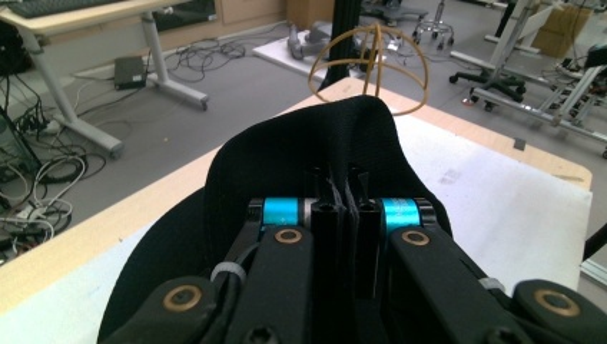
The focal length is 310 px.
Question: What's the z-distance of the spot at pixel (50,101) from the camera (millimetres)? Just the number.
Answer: 1894

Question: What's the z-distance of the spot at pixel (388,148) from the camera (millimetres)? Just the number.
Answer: 119

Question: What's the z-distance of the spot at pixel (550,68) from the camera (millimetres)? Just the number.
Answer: 2613

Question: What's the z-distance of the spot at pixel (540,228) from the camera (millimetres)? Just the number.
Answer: 482

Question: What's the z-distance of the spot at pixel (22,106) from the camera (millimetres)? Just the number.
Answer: 1791

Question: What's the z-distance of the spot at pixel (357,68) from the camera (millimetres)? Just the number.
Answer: 2286

